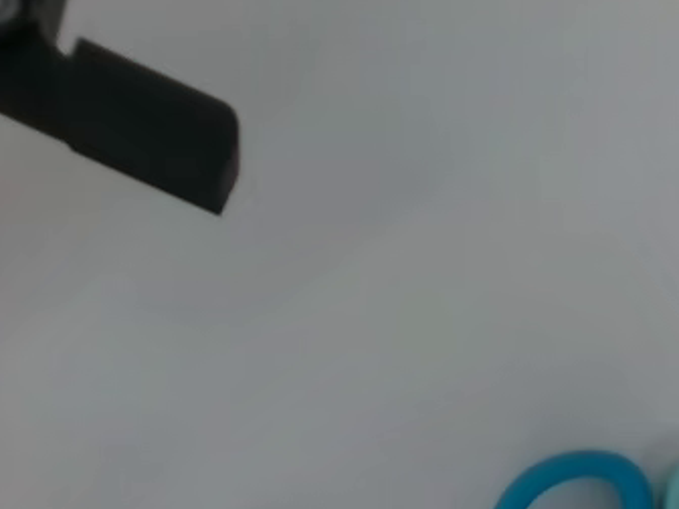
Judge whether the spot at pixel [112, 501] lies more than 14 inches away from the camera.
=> No
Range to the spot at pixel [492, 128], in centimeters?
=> 20.4 centimeters
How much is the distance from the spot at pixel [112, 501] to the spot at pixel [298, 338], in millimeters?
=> 41 millimeters
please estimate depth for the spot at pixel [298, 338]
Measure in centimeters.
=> 20.1 centimeters
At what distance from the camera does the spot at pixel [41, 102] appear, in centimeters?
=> 9.4 centimeters
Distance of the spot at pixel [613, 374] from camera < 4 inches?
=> No
